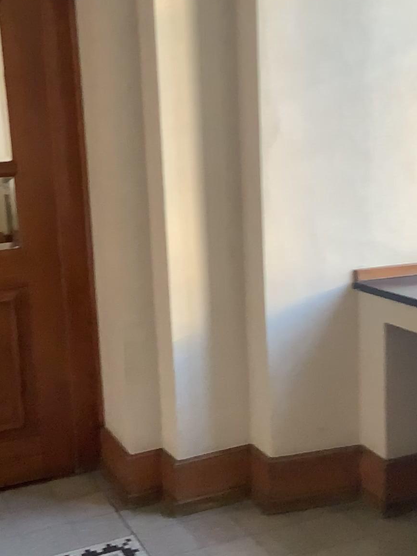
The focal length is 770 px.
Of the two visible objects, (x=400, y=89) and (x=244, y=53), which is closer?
(x=244, y=53)

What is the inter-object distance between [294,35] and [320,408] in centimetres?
149

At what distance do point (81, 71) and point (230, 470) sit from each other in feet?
5.69

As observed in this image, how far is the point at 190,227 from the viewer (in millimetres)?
3022

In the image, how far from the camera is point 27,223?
10.7 feet

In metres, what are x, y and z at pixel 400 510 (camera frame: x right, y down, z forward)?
(0.75, 0.91, 3.12)

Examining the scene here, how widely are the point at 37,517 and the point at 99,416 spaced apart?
537 mm

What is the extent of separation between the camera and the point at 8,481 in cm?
341

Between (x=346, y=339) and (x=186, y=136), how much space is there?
1.04 metres

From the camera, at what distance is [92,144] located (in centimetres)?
305

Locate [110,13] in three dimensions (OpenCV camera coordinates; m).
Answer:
(-0.37, -1.01, 2.87)

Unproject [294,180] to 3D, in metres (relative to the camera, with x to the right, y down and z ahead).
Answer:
(0.33, -0.38, 2.98)

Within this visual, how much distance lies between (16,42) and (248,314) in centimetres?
147

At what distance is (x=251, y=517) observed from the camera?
3085mm

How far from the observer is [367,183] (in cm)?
307

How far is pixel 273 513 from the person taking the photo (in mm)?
3110

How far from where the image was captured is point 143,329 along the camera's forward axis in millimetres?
3160

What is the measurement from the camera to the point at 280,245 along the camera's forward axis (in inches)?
118

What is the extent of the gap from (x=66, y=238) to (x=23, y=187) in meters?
0.29
